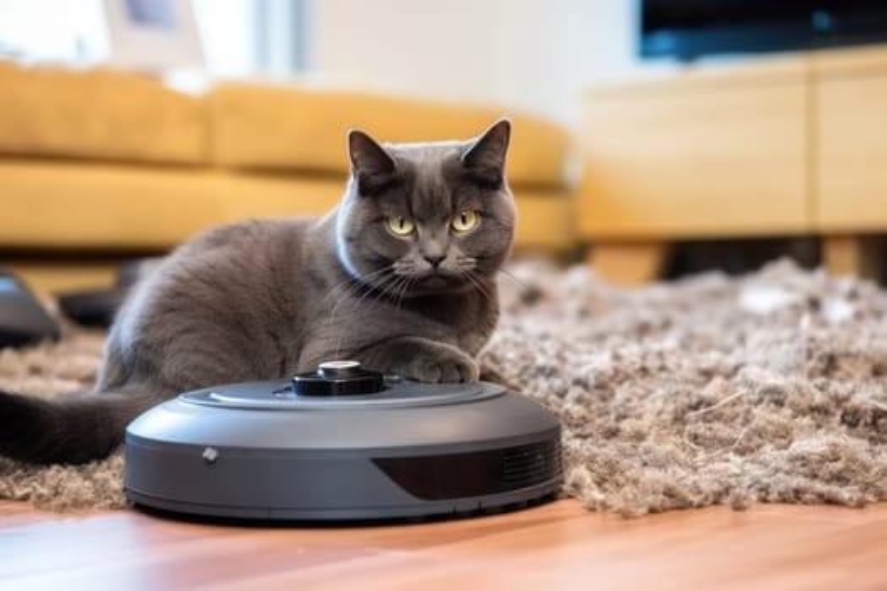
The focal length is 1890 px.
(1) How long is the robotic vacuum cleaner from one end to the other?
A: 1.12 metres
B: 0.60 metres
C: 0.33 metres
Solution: C
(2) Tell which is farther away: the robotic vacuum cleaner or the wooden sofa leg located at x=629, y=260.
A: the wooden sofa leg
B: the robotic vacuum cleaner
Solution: A
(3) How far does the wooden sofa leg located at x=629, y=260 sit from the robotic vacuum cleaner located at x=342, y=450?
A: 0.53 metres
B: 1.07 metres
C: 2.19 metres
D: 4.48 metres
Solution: C
